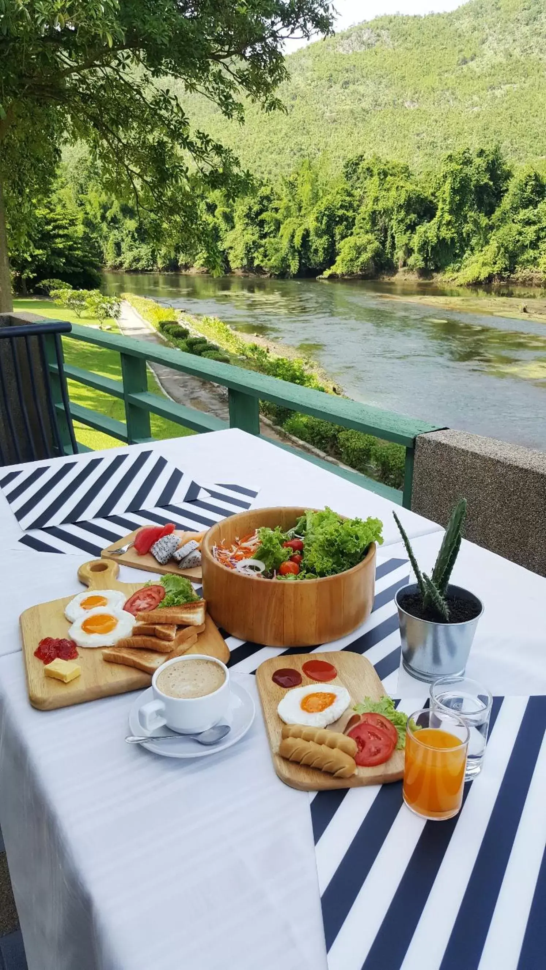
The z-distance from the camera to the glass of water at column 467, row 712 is 94cm.
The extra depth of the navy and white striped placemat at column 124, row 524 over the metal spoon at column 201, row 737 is 60cm.
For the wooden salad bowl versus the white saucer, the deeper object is the wooden salad bowl.
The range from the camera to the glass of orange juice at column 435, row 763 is 85cm.
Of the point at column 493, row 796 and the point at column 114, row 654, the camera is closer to the point at column 493, row 796.
